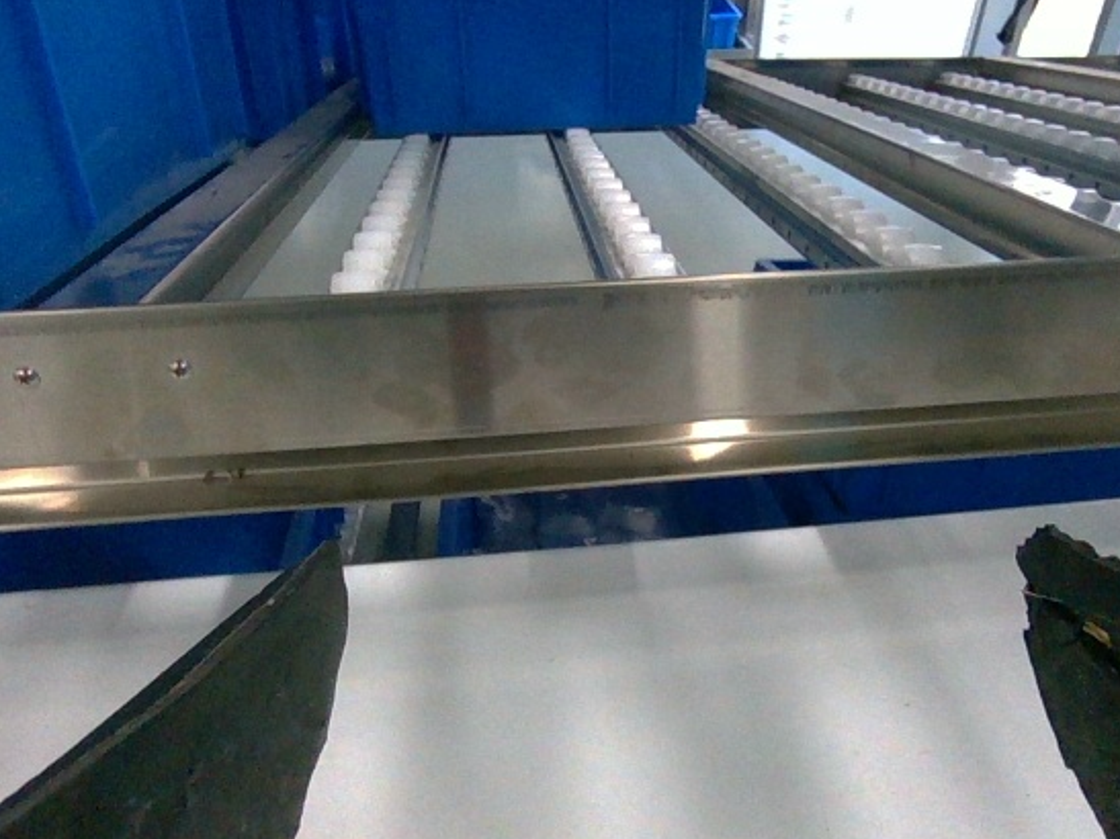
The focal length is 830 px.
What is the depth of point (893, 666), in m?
0.395
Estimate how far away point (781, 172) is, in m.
0.647
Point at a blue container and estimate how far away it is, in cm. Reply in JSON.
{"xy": [461, 52], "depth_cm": 74.9}
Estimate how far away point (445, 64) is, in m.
0.752
